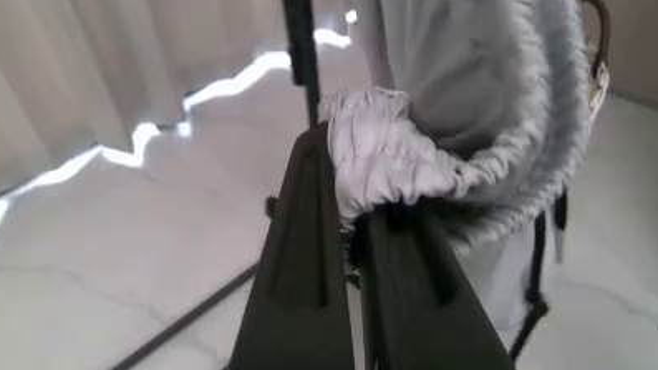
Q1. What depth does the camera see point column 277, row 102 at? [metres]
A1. In this image, the depth of point column 277, row 102 is roughly 1.555 m.

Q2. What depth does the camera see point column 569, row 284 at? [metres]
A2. In this image, the depth of point column 569, row 284 is roughly 1.077 m.

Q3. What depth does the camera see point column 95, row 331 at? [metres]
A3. In this image, the depth of point column 95, row 331 is roughly 1.051 m.

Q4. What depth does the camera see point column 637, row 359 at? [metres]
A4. In this image, the depth of point column 637, row 359 is roughly 0.961 m.

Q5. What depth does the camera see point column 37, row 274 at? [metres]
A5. In this image, the depth of point column 37, row 274 is roughly 1.155 m.

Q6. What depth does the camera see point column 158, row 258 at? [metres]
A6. In this image, the depth of point column 158, row 258 is roughly 1.174 m.

